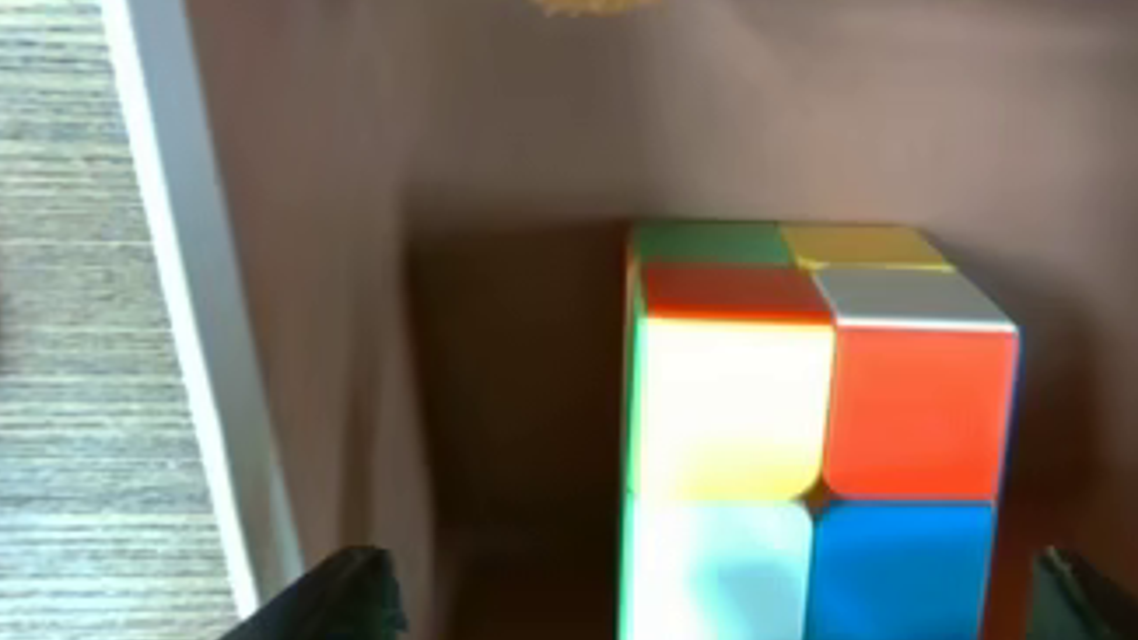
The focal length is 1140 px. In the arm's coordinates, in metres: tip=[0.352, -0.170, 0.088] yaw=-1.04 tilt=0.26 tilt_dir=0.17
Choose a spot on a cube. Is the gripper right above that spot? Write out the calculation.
Cube: at (824, 351)
Going straight down, the gripper lands at: (676, 382)
Error right in the image: about 0.018 m
Error up in the image: about 0.003 m
Image right, in the arm's axes = (cos(yaw), sin(yaw)) = (cos(-1.04), sin(-1.04)) = (0.506, -0.862)
Image up, in the arm's axes = (-sin(yaw), cos(yaw)) = (0.862, 0.506)
Move = error right * image right + error up * image up = 0.018 * (0.506, -0.862) + 0.003 * (0.862, 0.506) = (0.012, -0.014) m
New position = tip + move = (0.352, -0.170) + (0.012, -0.014) = (0.364, -0.184) m
Length of the move = sqrt(0.012^2 + (-0.014)^2) = 0.018 m
Lined up (within 0.02 m)? 0.018 < 0.02, so yes
